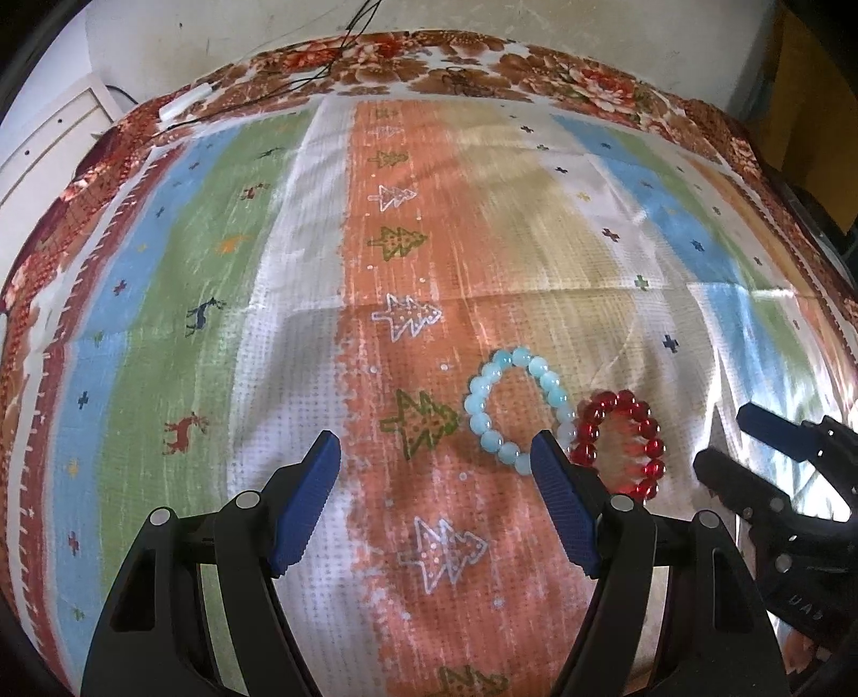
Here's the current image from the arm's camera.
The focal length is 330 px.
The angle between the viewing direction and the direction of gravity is 30°.
